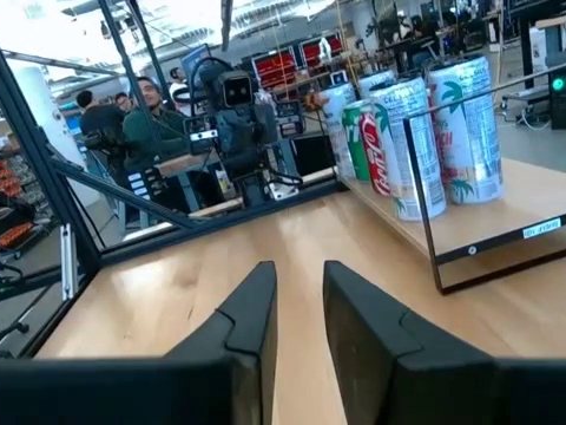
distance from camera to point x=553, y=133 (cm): 342.6
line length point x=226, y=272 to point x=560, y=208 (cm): 41.2
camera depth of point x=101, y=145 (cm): 271.3
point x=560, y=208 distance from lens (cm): 38.3
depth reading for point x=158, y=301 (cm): 54.3
